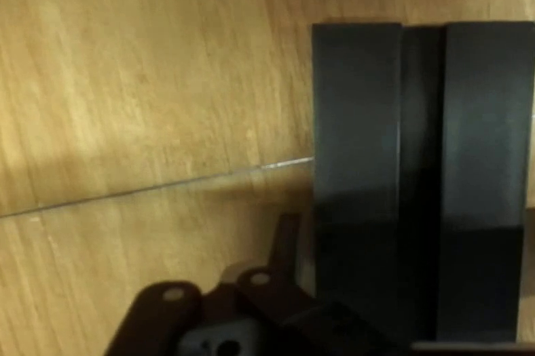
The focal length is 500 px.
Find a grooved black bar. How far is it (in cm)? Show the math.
Position in the image: (490, 46)
Edges: (442, 179), (526, 183)
Size in pixels = √((526 − 442)² + (183 − 179)²) = 84 px
Physical size ≈ 2.4 cm
Distance from the camera = focal length × physical size / size in pixels = 500 × 2.4 / 84 = 14.3 cm
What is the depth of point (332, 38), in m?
0.133
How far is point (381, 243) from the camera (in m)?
0.144
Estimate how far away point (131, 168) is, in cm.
16.6
